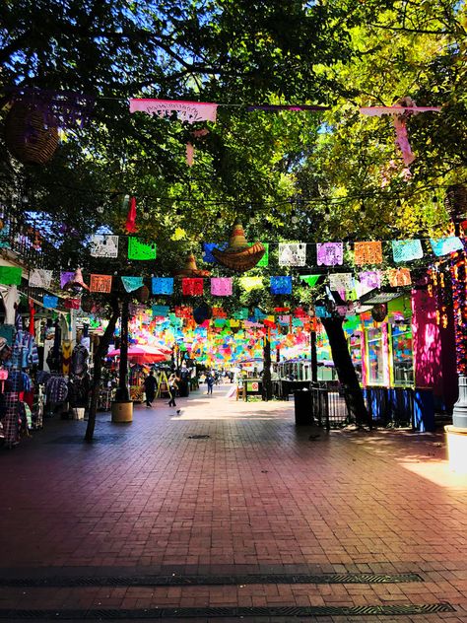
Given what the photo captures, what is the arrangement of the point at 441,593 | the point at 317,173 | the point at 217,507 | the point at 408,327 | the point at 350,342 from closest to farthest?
the point at 441,593 < the point at 217,507 < the point at 317,173 < the point at 408,327 < the point at 350,342

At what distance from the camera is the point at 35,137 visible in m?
5.15

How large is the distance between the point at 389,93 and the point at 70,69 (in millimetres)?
5243

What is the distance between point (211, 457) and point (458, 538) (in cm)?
578

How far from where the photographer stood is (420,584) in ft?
14.1

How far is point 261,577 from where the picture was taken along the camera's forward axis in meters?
4.46

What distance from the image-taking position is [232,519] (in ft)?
20.2

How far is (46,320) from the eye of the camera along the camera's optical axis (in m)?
21.9

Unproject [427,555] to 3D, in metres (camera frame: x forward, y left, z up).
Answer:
(4.96, -1.93, -2.44)

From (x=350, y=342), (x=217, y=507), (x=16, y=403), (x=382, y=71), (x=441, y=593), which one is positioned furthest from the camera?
(x=350, y=342)

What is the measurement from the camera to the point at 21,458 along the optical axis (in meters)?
10.2

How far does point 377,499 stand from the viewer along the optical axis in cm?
706

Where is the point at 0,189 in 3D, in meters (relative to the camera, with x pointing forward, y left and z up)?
(8.52, 4.00, 2.09)

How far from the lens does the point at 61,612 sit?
3.84 meters

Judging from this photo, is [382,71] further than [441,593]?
Yes

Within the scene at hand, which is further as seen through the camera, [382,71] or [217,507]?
[382,71]

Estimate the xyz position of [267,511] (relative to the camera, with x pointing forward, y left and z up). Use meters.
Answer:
(6.52, -0.45, -2.62)

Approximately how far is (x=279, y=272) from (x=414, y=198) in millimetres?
7881

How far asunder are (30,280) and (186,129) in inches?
314

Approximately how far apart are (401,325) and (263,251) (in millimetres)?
13544

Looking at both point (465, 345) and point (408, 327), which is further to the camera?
point (408, 327)

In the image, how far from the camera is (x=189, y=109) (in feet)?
19.4

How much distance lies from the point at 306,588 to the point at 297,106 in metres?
5.19
